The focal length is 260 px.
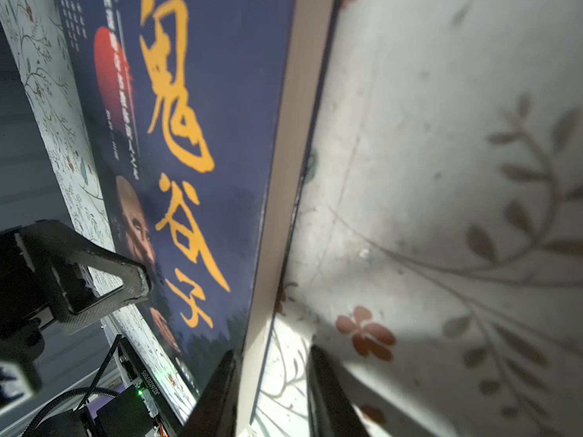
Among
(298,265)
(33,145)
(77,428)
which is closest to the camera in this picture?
(298,265)

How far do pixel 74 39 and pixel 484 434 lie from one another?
209 mm

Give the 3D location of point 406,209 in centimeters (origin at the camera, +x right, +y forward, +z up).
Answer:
(2.4, 5.8, 0.2)

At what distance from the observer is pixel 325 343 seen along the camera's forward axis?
0.09 m

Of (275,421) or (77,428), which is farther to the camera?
(77,428)

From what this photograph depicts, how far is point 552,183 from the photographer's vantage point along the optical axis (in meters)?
0.04

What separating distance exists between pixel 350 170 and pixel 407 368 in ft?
0.17

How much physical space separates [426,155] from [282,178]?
32 millimetres

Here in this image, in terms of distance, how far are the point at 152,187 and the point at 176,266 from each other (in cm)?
3.6

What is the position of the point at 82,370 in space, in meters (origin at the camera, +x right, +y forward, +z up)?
(-0.473, 0.572, -0.321)

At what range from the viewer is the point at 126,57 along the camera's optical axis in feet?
0.30

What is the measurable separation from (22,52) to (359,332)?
15.21 inches

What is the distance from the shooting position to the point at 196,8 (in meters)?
0.06

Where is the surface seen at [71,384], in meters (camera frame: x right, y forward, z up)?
(-0.493, 0.564, -0.346)

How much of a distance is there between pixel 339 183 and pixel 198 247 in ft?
0.20

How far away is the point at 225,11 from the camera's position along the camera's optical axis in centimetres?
5.6

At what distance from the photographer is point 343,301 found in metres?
0.08

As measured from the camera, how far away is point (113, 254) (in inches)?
5.83

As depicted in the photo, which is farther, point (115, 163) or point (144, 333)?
point (144, 333)

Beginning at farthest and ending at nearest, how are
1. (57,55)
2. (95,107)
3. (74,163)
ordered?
(74,163) → (57,55) → (95,107)

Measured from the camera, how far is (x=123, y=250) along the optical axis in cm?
18.4

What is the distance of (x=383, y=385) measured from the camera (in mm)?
78

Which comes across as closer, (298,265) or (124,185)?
(298,265)
